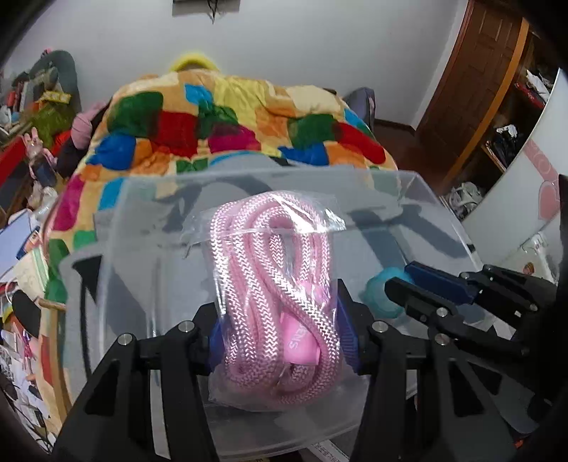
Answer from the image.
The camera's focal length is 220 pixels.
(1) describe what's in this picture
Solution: Black gripper fingers hold a bagged bundle of pink cord over a clear plastic bin, with a colourful patchwork cover behind it and a cluttered room around.
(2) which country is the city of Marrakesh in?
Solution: Marrakesh is in Morocco.
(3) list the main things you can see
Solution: Clear bin, bagged pink cord, black gripper, patchwork cover, wooden door, clutter
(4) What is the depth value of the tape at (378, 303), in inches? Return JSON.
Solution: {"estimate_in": 5.5}
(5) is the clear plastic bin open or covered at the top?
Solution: Open at the top
